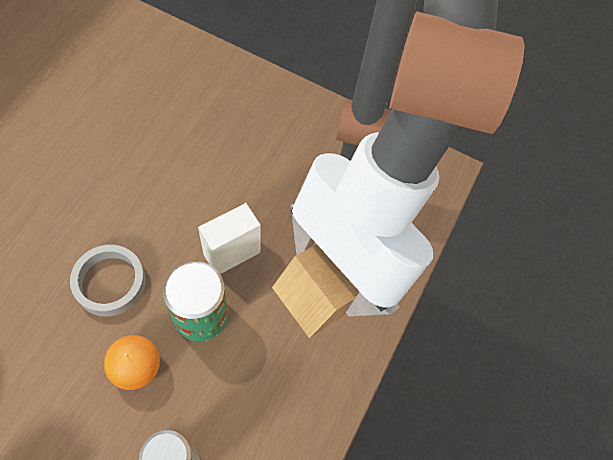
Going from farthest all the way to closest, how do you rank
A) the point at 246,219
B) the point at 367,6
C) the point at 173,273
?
the point at 367,6 > the point at 246,219 > the point at 173,273

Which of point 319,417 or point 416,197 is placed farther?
point 319,417

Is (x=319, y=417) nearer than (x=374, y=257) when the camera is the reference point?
No

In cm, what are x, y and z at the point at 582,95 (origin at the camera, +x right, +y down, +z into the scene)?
(94.8, -46.1, 207.0)

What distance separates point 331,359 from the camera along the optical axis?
818mm

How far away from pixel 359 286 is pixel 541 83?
1.888 metres

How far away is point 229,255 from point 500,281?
1.146m

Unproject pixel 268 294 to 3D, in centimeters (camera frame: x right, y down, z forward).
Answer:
(-5.3, 9.1, 85.2)

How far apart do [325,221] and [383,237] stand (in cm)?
5.1

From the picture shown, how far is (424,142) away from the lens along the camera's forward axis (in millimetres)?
357

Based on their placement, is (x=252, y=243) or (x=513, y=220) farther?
(x=513, y=220)

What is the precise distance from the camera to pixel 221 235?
2.571ft

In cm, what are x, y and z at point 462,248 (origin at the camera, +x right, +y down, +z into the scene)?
(45.9, 5.5, 178.2)

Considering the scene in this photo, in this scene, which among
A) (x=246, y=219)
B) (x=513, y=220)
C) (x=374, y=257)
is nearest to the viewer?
(x=374, y=257)

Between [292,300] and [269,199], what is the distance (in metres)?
0.434

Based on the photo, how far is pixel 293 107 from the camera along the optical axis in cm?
99.4

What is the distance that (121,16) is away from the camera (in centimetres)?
105.0

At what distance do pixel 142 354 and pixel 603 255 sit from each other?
1.528m

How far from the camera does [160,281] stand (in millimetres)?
848

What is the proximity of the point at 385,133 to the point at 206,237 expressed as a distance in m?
0.450

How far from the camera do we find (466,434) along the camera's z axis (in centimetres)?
155.2

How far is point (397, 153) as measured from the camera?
37.0 centimetres

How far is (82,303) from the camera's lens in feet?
2.630
